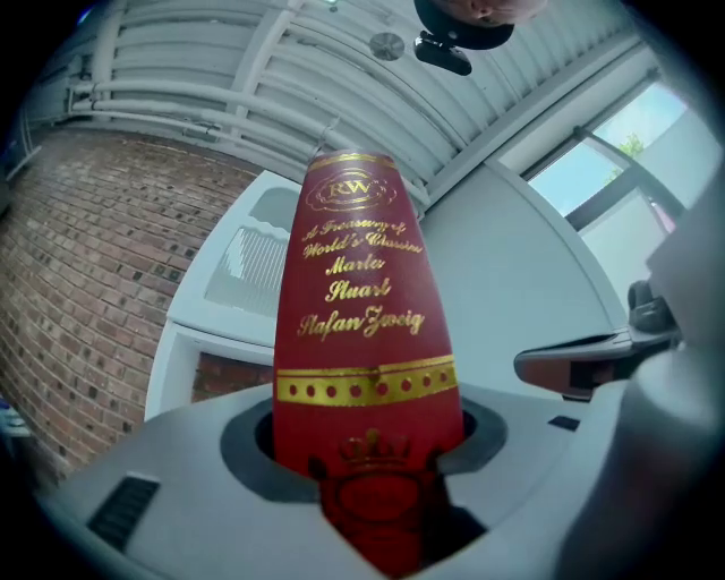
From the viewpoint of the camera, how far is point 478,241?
1.048 metres

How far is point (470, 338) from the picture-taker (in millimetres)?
935

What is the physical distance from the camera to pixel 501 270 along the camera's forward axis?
876 mm

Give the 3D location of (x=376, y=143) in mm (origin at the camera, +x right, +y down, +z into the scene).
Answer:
(115, -1275, 1208)

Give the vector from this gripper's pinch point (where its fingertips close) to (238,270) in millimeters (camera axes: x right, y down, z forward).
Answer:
(-318, -103, 258)

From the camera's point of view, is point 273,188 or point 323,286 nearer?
point 323,286

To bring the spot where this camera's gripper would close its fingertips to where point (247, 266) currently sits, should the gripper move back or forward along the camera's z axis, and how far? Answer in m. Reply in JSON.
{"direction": "forward", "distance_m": 0.278}

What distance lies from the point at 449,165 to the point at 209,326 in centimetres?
192.6

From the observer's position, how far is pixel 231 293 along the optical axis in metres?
0.337

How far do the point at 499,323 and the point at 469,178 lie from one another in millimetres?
1247

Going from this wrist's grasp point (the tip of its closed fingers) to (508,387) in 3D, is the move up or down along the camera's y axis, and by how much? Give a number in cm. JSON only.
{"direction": "down", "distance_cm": 46.1}

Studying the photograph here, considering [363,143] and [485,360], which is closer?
[485,360]

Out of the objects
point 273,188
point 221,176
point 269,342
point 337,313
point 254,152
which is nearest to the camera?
point 337,313

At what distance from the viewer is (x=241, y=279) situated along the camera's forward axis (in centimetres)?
36.6

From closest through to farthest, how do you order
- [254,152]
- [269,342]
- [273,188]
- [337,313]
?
1. [337,313]
2. [269,342]
3. [273,188]
4. [254,152]

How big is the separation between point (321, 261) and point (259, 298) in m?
0.386

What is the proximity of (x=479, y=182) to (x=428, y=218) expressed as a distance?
561 millimetres

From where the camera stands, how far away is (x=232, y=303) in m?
0.331

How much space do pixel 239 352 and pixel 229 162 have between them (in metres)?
1.365

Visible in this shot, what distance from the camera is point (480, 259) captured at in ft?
3.309

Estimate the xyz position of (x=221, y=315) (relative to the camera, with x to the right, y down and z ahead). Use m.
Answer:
(-0.297, 0.053, 0.296)

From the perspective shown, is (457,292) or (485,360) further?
(457,292)

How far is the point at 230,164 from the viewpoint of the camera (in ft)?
2.827

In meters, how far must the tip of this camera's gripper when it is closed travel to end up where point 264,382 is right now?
0.568

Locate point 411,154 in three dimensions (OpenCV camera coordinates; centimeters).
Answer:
(43.8, -123.0, 127.8)

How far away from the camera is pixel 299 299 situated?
6.8cm

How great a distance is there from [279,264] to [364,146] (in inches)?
56.70
